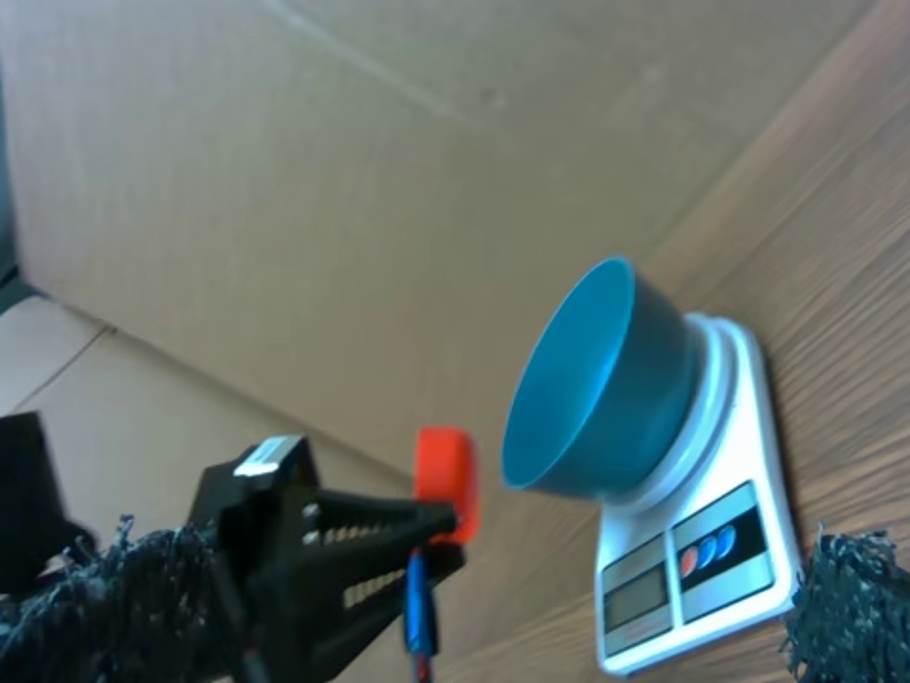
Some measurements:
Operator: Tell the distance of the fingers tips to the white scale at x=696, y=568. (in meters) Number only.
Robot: 0.267
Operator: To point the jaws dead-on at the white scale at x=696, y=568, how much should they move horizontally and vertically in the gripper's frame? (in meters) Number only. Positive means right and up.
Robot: [0.099, -0.176]
